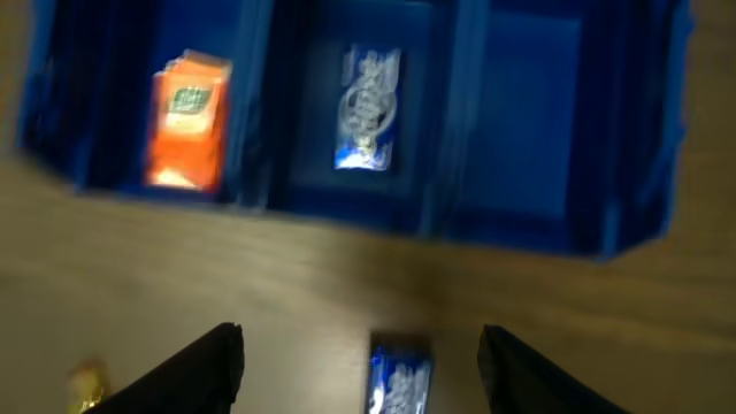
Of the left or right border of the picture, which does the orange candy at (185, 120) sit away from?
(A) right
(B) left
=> A
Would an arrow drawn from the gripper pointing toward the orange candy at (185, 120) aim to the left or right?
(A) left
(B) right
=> A
